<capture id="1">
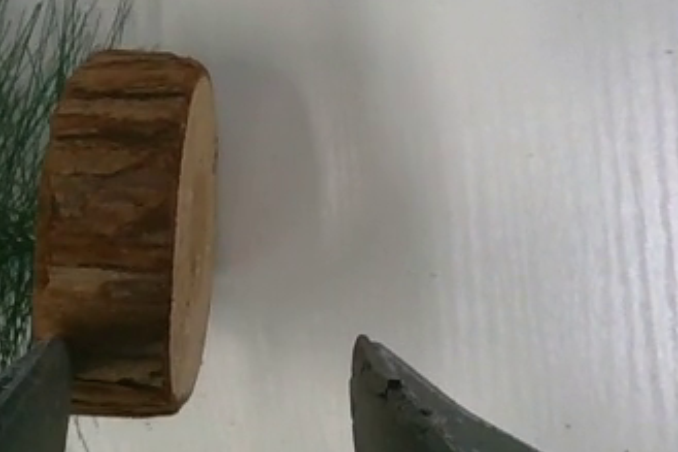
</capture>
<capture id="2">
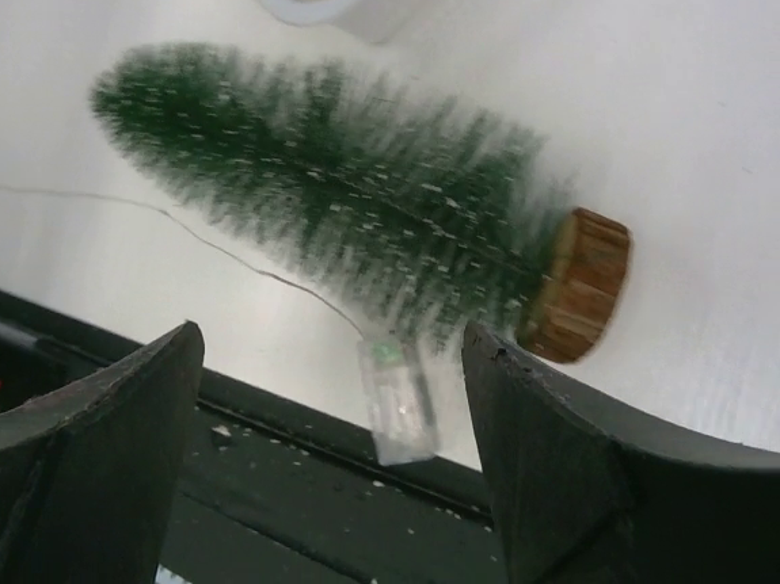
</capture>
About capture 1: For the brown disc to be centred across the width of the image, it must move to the right.
